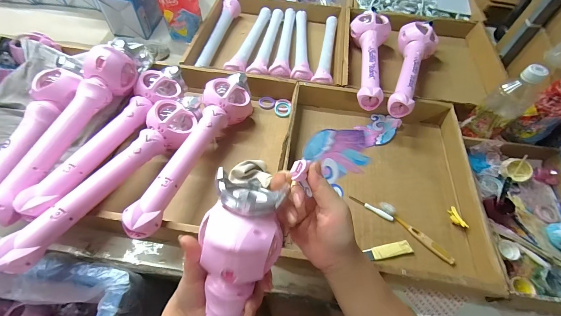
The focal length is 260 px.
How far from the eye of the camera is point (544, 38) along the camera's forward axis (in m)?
0.55

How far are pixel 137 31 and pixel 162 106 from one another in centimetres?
38.0

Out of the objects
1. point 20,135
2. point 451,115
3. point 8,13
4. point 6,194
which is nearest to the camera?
point 6,194

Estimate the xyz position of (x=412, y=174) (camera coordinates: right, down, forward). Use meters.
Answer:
(0.260, 0.033, 0.513)

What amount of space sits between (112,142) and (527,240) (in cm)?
74.1

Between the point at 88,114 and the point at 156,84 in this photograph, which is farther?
the point at 156,84

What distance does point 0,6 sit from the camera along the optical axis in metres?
0.76

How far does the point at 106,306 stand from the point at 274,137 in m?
0.39

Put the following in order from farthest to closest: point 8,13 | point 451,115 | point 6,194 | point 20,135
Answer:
point 8,13, point 451,115, point 20,135, point 6,194

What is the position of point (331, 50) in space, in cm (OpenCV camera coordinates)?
(13.5, -28.6, 69.4)

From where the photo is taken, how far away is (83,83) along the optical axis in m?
0.47

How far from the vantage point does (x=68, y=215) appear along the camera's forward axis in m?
0.36

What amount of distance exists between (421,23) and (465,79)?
0.20 m

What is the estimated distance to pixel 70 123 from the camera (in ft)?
1.43

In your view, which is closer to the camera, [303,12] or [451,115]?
[451,115]

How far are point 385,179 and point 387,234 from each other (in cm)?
10.9

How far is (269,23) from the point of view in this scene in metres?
0.75

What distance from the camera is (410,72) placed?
0.57 m

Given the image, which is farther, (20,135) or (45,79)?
(45,79)

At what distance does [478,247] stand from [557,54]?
0.38 m

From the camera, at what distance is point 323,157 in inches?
11.63

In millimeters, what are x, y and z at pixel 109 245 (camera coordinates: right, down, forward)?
(-285, 146, 433)

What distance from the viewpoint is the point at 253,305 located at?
0.897 ft
